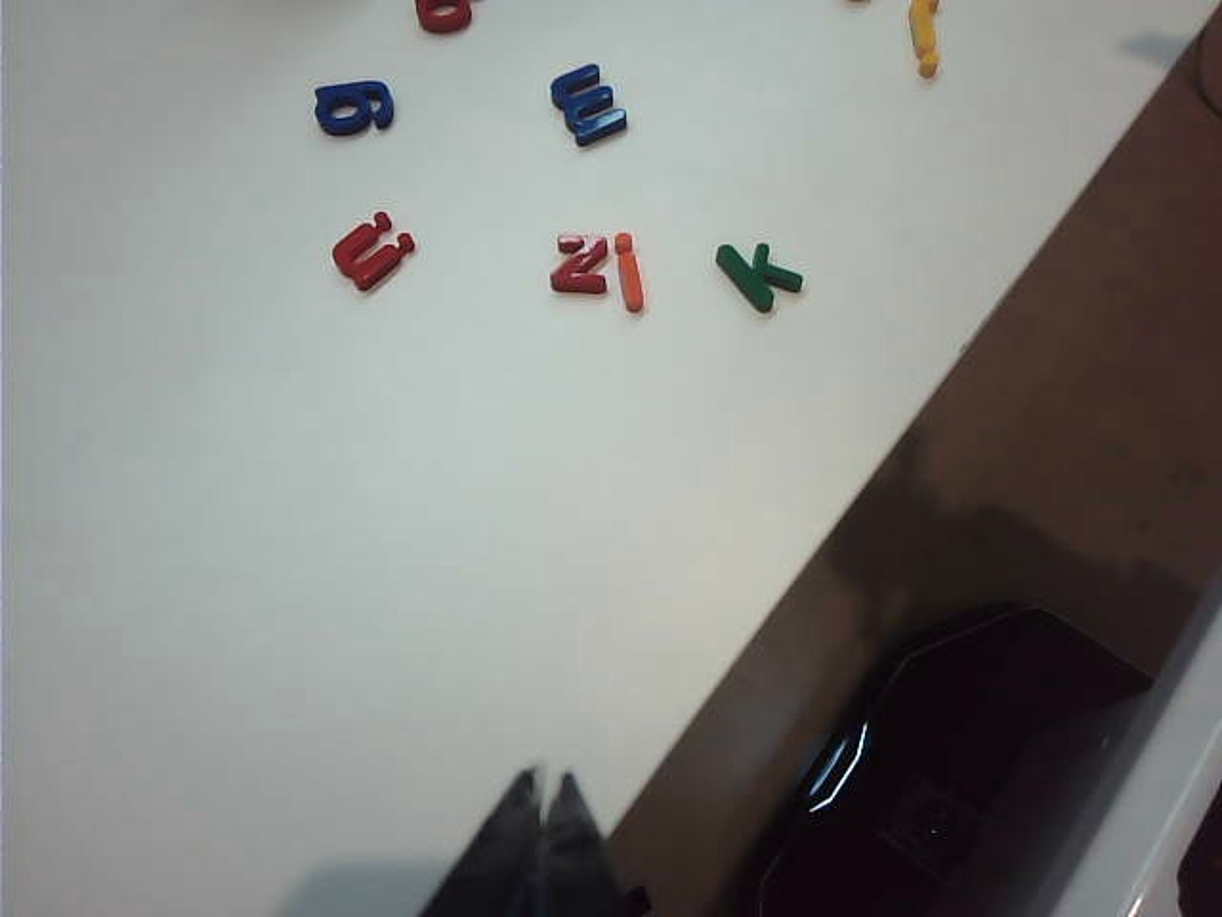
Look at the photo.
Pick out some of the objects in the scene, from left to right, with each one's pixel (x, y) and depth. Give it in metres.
1. red letter: [354, 255], 0.341 m
2. blue letter: [371, 100], 0.370 m
3. red letter: [577, 274], 0.335 m

